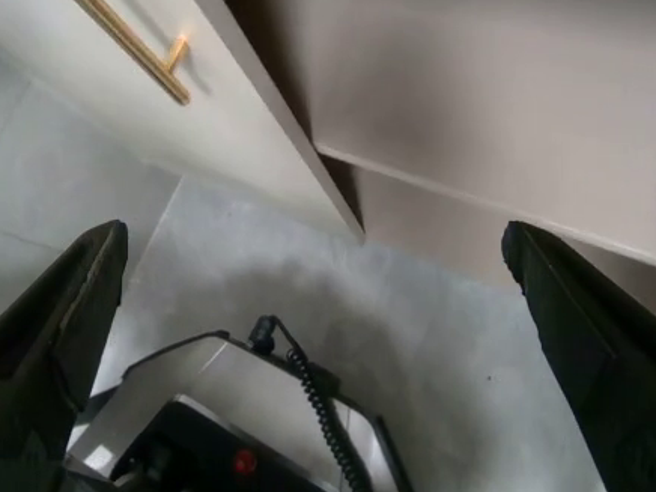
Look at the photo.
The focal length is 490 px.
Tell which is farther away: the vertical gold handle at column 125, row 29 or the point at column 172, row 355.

The point at column 172, row 355

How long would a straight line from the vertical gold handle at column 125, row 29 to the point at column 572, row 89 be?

333 mm

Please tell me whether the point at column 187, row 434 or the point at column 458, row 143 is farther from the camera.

The point at column 187, row 434

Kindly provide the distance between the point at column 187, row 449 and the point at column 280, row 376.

181 mm

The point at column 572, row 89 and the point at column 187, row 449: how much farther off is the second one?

334 mm

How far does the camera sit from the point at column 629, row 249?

369 mm

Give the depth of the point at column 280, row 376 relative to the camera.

743 mm

